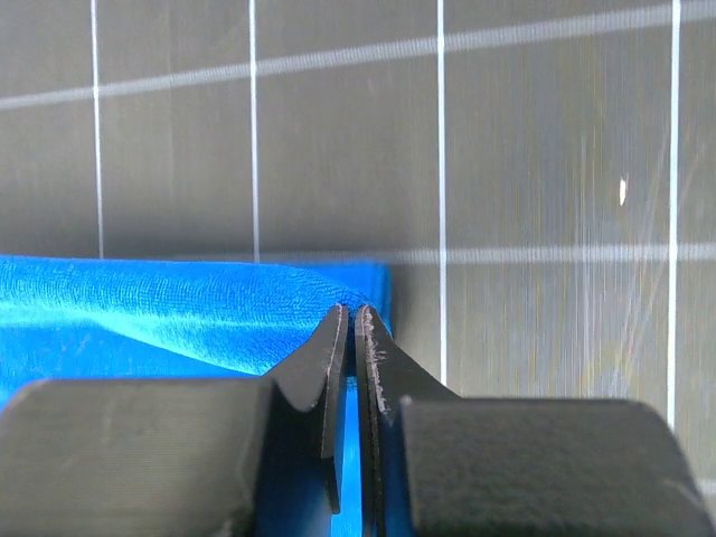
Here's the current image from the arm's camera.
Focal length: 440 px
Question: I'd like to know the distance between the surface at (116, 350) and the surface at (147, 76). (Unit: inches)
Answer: approx. 6.5 in

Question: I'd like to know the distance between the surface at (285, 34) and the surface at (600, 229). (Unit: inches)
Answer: approx. 7.6 in

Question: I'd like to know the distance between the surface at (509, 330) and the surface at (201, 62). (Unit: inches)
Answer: approx. 9.0 in

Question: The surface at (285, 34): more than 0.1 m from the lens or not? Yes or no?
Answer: yes

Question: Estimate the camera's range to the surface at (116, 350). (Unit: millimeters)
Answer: approx. 256 mm

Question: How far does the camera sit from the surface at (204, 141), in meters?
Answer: approx. 0.256 m

